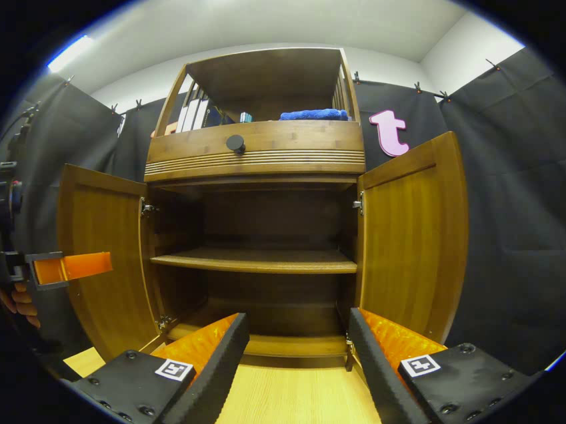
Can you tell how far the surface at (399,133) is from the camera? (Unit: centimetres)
about 88.2 cm
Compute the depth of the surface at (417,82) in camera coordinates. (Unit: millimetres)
about 932 mm
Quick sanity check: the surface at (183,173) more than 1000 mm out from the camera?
nope
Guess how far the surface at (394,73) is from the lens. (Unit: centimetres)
about 95.8 cm
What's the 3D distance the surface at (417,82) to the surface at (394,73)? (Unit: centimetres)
about 16.3 cm
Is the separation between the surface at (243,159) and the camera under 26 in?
yep
